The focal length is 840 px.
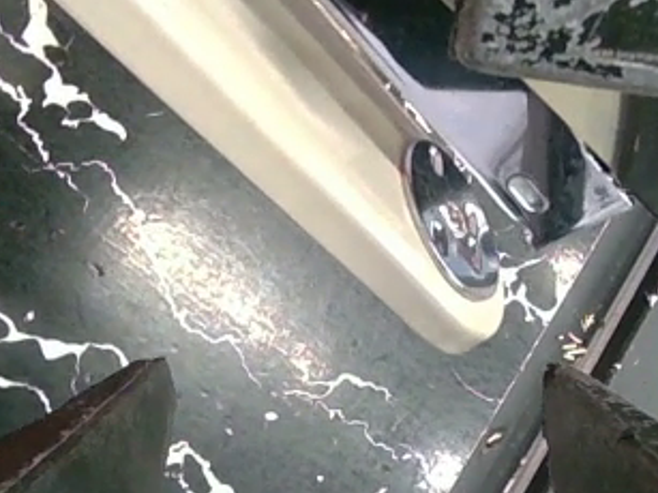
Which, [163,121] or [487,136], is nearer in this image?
[487,136]

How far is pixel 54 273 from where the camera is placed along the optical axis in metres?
0.24

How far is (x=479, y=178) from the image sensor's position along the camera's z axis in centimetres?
12.1

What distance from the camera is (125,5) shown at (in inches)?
3.63

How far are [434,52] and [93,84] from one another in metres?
0.17

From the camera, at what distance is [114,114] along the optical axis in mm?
250

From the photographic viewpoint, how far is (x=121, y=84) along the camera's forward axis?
25.1 cm

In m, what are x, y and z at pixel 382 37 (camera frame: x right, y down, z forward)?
(0.007, -0.026, 0.104)

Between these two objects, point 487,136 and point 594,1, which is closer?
point 594,1

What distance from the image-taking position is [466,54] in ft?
0.29

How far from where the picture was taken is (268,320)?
0.28m

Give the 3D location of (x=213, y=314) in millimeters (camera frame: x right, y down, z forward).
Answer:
(-36, 22, 266)

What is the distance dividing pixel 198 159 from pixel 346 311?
73mm

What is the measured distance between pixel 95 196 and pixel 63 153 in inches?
0.59

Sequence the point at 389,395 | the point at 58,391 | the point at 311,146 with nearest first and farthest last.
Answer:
1. the point at 311,146
2. the point at 58,391
3. the point at 389,395

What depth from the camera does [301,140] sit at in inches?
4.22

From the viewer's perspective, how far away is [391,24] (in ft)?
0.34

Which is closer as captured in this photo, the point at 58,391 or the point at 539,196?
the point at 539,196

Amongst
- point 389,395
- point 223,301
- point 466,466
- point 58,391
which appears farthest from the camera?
point 466,466

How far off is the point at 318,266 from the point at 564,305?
119 mm

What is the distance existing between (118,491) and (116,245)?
0.14m

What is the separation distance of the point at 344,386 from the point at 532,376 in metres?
0.09

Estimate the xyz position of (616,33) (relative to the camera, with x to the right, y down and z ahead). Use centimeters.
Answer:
(2.9, -2.2, 8.5)
